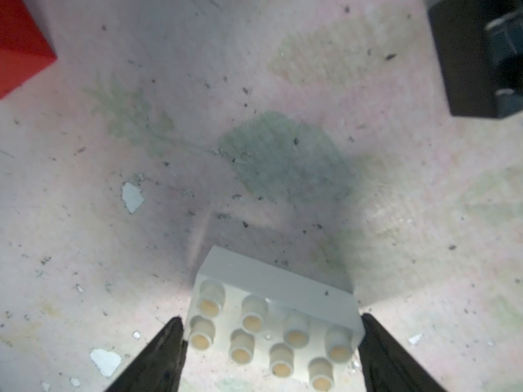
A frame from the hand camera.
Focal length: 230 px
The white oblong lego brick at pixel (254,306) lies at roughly 8.4 cm from the camera.
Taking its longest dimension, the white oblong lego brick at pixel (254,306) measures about 1.3 cm.
